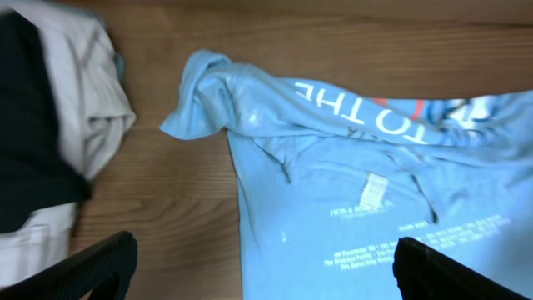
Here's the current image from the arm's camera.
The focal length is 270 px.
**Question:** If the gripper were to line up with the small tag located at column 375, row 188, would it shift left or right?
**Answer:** Right

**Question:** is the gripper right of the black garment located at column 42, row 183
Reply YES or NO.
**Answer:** YES

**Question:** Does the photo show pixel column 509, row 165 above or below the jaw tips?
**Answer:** Above

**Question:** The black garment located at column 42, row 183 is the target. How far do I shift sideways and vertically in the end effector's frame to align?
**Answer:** 18.5cm to the left, 4.9cm down

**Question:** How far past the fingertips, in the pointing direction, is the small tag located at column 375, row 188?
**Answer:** Approx. 23.4cm

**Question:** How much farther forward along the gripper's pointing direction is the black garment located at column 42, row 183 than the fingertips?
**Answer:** Approx. 11.4cm

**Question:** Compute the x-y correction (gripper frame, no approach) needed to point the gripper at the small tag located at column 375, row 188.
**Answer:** 14.5cm to the right, 13.4cm down

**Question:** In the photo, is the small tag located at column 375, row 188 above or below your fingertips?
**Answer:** Above

